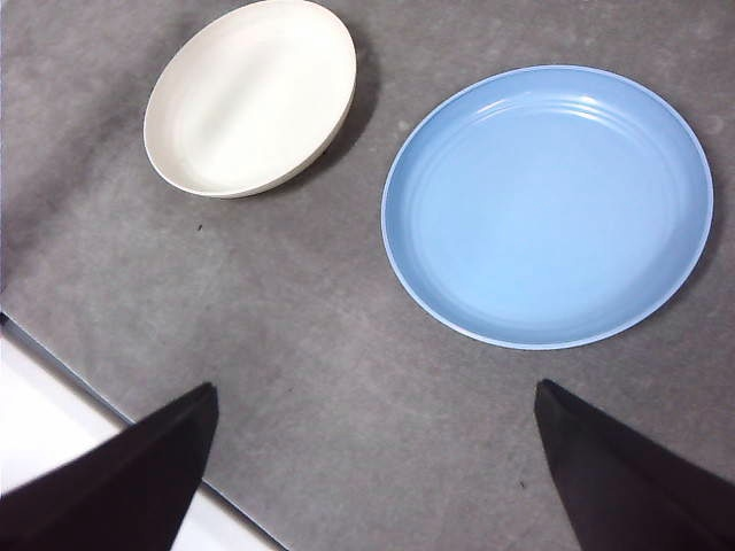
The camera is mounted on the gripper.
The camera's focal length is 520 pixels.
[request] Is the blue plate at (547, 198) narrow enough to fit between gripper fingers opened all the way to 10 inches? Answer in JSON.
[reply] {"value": true}
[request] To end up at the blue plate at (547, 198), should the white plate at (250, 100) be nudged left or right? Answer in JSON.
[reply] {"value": "right"}
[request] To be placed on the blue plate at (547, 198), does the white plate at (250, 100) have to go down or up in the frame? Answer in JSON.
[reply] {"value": "down"}
